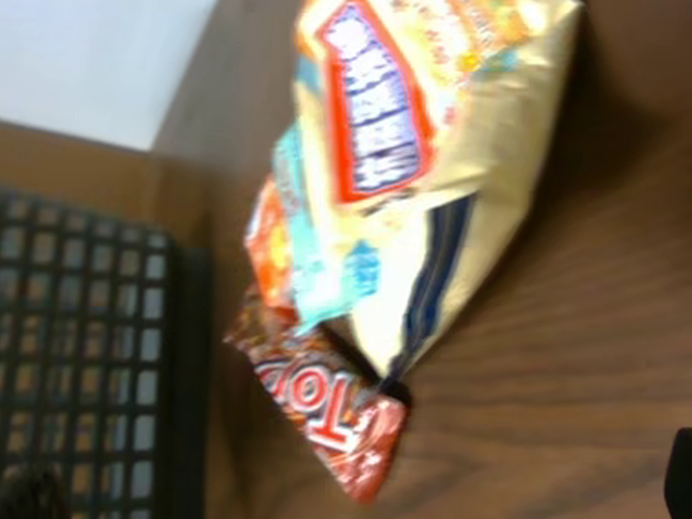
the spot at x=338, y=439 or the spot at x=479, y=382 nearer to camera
The nearer one is the spot at x=479, y=382.

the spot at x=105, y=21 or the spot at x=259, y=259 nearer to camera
The nearer one is the spot at x=259, y=259.

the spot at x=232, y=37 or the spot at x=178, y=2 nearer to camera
The nearer one is the spot at x=232, y=37.

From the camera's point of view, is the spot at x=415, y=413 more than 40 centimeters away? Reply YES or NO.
NO

